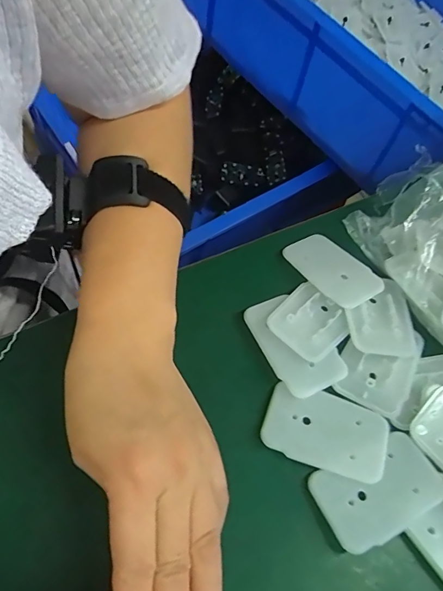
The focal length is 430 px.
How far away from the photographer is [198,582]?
0.193 m

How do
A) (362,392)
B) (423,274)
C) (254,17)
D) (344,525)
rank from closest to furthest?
(344,525), (362,392), (423,274), (254,17)

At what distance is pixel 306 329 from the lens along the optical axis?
0.909 feet

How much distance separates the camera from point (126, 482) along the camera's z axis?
0.595 feet

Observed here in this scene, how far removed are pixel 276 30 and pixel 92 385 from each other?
0.491m

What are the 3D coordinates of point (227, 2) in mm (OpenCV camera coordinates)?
(7, -379, 563)

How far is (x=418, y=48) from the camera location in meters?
0.592

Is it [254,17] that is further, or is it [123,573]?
[254,17]

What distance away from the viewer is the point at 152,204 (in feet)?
0.834

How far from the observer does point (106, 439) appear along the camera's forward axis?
0.189 m

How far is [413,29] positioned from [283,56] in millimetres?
234

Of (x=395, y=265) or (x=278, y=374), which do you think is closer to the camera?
(x=278, y=374)

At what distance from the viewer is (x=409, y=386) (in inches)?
10.44

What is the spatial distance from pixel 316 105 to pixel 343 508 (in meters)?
0.447

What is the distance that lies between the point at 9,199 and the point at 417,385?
0.794ft

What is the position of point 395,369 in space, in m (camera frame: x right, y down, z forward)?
(0.108, 0.046, 0.269)

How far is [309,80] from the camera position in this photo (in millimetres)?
506

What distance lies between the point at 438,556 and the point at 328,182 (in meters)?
0.426

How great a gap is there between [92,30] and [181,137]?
0.315 ft

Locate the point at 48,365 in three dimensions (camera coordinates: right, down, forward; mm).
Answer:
(-104, 42, 261)

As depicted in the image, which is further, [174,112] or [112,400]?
[174,112]

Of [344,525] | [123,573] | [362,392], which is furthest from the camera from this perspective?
[362,392]

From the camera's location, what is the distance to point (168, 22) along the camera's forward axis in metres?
0.242
